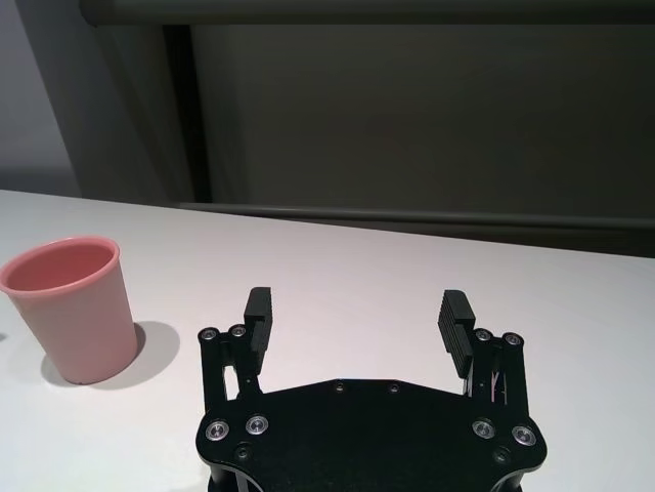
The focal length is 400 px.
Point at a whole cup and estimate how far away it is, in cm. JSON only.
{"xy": [71, 309], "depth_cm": 23.7}
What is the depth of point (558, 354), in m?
0.297
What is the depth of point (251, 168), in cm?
95.1
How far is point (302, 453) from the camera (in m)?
0.097
